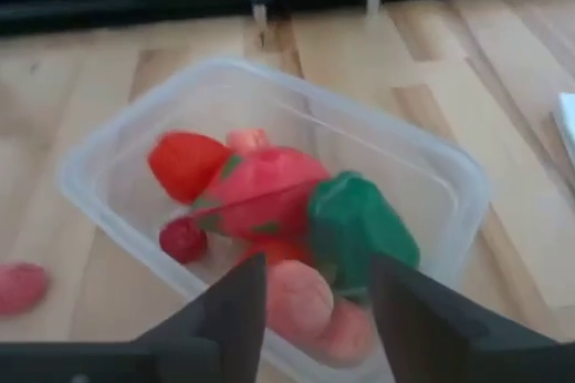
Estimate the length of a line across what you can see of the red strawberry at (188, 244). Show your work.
Physical size ~ 2.4 cm
Opposite edges: (167, 224), (201, 257)
Apparent size = sqrt((201 - 167)**2 + (257 - 224)**2) = 47 px
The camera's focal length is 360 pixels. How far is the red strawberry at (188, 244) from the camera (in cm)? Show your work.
Distance = focal length * physical size / apparent size = 360 * 2.4 / 47 = 18.4 cm
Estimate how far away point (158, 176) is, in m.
0.19
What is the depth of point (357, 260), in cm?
14.7
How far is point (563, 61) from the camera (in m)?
0.28
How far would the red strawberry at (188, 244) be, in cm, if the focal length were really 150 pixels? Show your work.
Distance = focal length * physical size / apparent size = 150 * 2.4 / 47 = 7.7 cm
